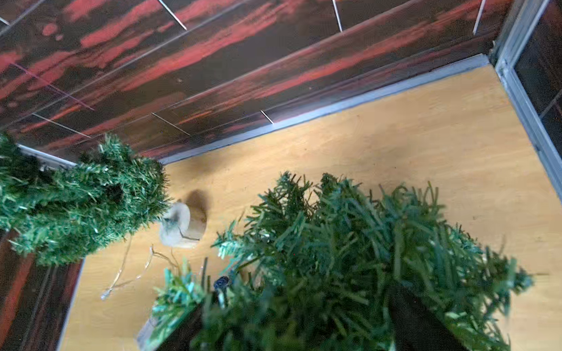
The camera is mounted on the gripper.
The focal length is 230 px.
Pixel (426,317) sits 2.9 inches from the camera.
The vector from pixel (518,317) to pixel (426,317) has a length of 14.2 inches.
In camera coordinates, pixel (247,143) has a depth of 24.1 inches.
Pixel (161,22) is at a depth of 14.7 inches.
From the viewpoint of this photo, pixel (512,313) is 11.0 inches away.
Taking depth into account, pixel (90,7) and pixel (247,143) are 13.8 inches apart.
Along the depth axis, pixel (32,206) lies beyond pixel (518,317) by 2.5 inches.
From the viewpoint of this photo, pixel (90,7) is 14.0 inches away.
